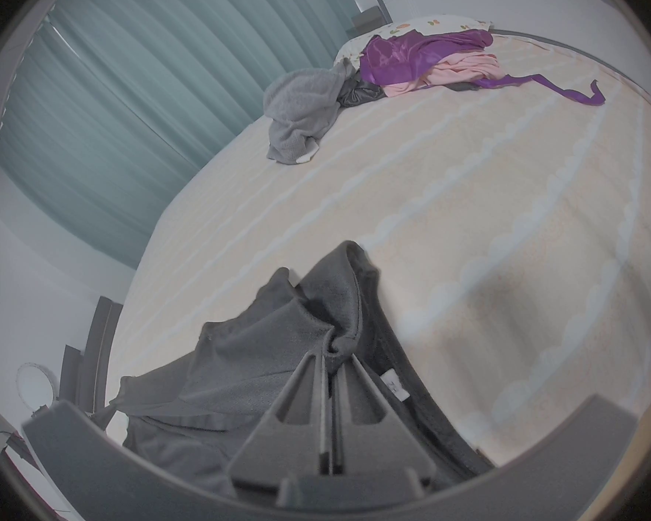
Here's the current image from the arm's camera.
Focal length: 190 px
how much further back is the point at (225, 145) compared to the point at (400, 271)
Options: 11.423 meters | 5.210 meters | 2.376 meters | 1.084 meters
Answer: 1.084 meters
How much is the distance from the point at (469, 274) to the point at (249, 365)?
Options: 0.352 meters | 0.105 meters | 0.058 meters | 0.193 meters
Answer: 0.193 meters
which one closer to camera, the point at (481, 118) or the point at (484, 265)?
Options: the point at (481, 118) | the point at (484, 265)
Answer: the point at (484, 265)
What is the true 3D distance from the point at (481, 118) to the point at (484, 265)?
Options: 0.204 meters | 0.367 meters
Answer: 0.204 meters
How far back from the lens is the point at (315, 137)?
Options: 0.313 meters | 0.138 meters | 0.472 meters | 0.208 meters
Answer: 0.313 meters
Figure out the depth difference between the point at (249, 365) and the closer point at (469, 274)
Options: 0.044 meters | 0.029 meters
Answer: 0.044 meters
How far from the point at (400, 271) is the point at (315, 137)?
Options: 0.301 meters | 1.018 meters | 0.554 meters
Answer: 0.301 meters
